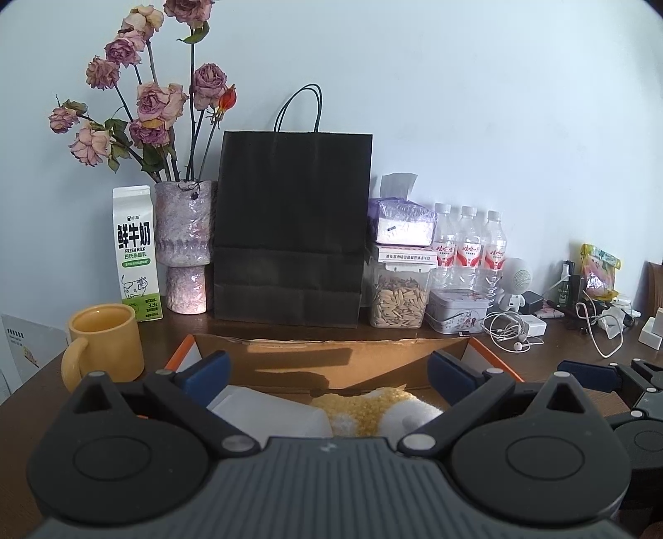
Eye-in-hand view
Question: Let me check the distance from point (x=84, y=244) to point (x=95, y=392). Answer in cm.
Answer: 75 centimeters

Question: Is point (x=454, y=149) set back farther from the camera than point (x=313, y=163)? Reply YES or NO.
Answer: YES

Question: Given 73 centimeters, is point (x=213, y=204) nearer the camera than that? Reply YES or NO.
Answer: YES

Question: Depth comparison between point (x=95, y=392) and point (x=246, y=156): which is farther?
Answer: Point (x=246, y=156)

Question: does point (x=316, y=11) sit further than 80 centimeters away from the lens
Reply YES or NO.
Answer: NO

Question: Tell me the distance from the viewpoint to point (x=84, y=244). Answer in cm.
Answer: 59 centimeters

